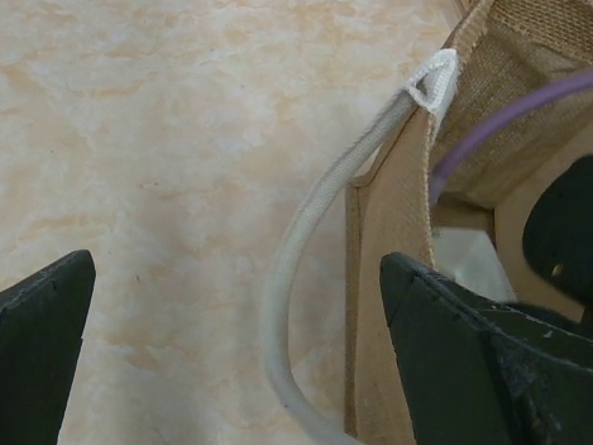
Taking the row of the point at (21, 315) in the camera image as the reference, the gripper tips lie above it.
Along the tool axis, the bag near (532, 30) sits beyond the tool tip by 14.8 cm.
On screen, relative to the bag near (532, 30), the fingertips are lower.
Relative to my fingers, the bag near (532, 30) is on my right.
